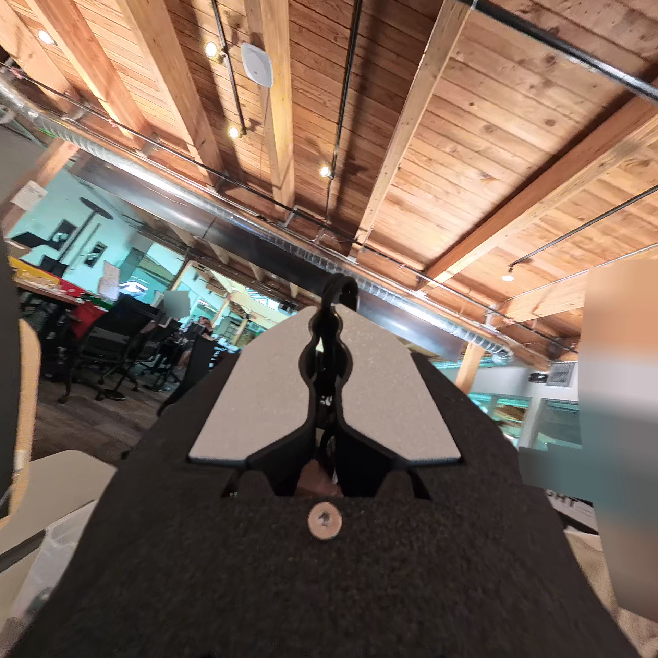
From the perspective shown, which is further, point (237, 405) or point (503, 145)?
point (503, 145)

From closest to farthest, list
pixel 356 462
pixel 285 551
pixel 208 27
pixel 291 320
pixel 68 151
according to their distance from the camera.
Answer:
pixel 285 551, pixel 356 462, pixel 291 320, pixel 208 27, pixel 68 151

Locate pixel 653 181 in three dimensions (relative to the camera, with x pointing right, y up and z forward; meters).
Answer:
(2.406, 1.092, 2.048)

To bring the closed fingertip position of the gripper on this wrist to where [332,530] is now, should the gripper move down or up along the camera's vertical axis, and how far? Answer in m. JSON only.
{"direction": "down", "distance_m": 0.047}

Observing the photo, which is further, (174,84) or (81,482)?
(174,84)

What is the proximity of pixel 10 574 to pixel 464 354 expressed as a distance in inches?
208.87

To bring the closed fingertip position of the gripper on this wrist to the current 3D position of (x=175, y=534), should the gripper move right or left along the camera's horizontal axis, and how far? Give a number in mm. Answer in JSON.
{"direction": "left", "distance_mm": 25}

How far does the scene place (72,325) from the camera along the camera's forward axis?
2.405m

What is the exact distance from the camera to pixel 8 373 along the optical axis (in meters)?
0.299

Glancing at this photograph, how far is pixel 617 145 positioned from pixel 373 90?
1770 millimetres

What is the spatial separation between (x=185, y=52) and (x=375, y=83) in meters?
2.066

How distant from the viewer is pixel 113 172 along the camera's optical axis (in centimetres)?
460.1

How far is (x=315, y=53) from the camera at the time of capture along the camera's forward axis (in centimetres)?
226.3

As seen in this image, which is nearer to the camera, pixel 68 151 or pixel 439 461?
pixel 439 461

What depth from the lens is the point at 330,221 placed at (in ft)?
14.377

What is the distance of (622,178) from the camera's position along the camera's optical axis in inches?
83.24

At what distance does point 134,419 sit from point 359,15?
12.280ft

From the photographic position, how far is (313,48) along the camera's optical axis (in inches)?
88.17

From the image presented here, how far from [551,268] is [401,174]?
6.906 feet

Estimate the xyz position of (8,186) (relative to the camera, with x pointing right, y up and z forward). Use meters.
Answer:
(-5.285, 2.350, 4.546)

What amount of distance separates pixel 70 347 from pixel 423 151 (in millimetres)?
3619

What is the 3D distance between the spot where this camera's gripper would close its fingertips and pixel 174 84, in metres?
4.112

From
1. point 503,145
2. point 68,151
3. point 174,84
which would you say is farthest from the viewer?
point 68,151

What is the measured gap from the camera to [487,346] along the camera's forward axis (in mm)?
4105

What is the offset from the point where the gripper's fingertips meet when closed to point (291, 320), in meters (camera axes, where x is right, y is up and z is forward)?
(-0.014, -0.006, -0.030)

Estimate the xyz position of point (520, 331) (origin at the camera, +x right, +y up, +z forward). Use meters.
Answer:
(3.081, -0.036, 4.435)

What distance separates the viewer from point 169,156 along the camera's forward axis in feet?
14.573
